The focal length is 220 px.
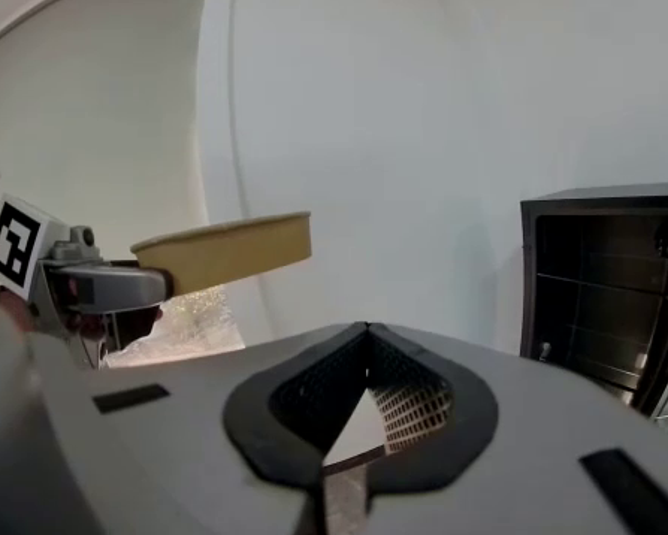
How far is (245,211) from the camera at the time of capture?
58.9 cm

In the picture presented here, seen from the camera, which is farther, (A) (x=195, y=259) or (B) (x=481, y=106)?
(B) (x=481, y=106)

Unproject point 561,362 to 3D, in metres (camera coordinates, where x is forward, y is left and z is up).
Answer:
(0.500, -0.693, -0.349)

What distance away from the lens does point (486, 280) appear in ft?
2.73

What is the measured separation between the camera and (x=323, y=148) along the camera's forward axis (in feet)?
1.95

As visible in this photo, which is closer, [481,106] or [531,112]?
[531,112]

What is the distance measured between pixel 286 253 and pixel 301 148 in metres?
0.48

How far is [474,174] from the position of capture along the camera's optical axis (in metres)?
0.72

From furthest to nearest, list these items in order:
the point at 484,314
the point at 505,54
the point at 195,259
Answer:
the point at 484,314, the point at 505,54, the point at 195,259

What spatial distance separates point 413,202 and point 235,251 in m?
0.63

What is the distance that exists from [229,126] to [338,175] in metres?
0.34

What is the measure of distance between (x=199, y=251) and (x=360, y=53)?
0.81 m

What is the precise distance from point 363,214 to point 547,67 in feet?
2.71

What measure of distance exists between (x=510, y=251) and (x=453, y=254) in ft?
0.90

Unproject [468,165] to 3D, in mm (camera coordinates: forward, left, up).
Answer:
(706, -516, 383)

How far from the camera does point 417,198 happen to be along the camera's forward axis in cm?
68.7

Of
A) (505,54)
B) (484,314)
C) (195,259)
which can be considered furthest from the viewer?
(484,314)

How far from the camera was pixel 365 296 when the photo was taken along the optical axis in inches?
28.19

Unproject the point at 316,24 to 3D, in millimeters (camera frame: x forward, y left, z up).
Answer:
(489, 98, 788)

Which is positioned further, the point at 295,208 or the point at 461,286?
the point at 461,286

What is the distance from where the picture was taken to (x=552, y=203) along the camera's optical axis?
33.1 cm

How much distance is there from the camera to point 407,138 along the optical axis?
63.7 centimetres

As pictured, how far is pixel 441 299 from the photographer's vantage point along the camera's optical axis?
790mm
